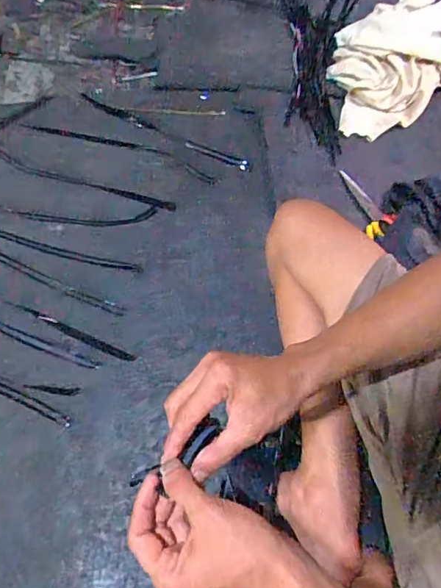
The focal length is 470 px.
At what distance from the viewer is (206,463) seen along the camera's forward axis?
0.385 metres

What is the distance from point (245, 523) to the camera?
1.141 ft

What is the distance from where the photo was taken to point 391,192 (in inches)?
34.50

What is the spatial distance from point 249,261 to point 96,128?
483 mm

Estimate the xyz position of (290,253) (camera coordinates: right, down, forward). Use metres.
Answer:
(0.094, -0.054, 0.624)

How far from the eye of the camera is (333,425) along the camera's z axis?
22.44 inches

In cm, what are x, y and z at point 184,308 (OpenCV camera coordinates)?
(-6.4, 2.5, 82.7)

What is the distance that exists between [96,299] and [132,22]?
79.3cm

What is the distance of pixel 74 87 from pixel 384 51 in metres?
0.680

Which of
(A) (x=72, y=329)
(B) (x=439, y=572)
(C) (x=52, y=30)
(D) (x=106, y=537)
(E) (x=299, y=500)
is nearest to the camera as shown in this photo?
(B) (x=439, y=572)

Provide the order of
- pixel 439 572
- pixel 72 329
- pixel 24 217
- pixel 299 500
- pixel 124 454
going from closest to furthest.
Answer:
1. pixel 439 572
2. pixel 299 500
3. pixel 124 454
4. pixel 72 329
5. pixel 24 217

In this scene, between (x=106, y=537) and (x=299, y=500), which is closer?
(x=299, y=500)

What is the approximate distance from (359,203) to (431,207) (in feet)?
0.412

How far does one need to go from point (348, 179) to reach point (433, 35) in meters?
0.331

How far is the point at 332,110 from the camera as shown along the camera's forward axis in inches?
36.83

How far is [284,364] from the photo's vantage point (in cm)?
42.0

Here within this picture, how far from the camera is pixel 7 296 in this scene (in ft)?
2.750

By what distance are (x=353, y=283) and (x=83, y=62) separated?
908mm

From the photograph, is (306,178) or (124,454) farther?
(306,178)

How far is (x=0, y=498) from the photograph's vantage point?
27.82 inches

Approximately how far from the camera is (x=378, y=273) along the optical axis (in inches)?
22.84

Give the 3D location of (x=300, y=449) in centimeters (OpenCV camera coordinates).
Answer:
(10.1, 19.6, 60.0)

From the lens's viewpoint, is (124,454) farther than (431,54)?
No
